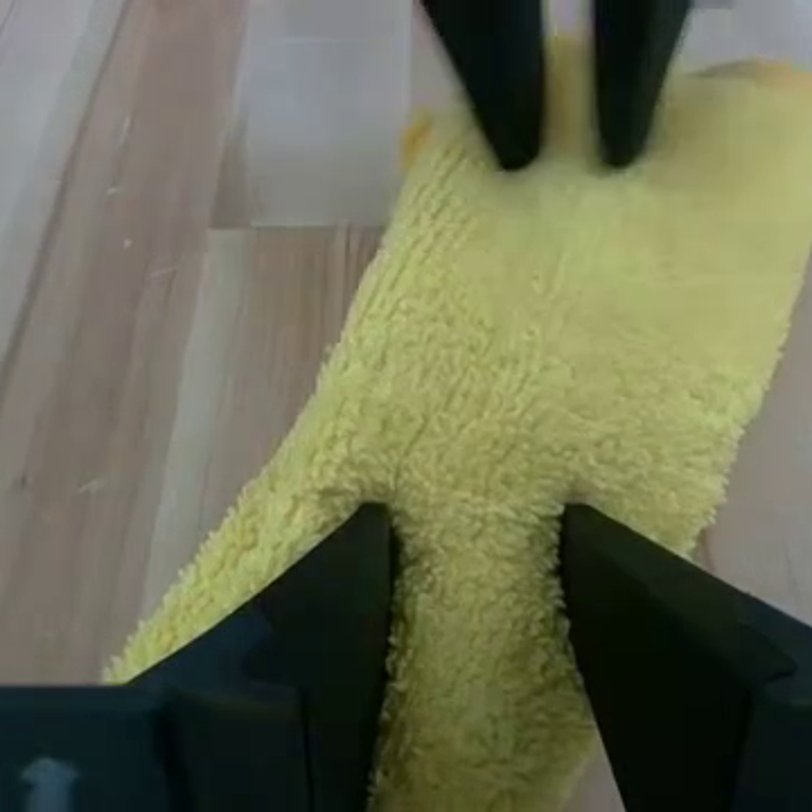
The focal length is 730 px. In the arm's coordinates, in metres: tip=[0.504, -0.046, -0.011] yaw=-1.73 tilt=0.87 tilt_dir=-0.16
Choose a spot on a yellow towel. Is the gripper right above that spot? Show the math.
Yellow towel: at (576, 384)
Where the gripper would land: (468, 541)
Gap right in the image ≈ 0.017 m
Gap up in the image ≈ 0.020 m
Image right, in the arm's axes = (cos(yaw), sin(yaw)) = (cos(-1.73), sin(-1.73)) = (-0.159, -0.987)
Image up, in the arm's axes = (-sin(yaw), cos(yaw)) = (0.987, -0.159)
Move = gap right × image right + gap up × image up = 0.017 × (-0.159, -0.987) + 0.020 × (0.987, -0.159) = (0.017, -0.020) m
Target = tip + move = (0.504, -0.046) + (0.017, -0.020) = (0.521, -0.066) m
Length of the move = √(0.017² + (-0.020)²) = 0.026 m
Lined up (within 0.02 m)? 0.026 ≥ 0.02, so no
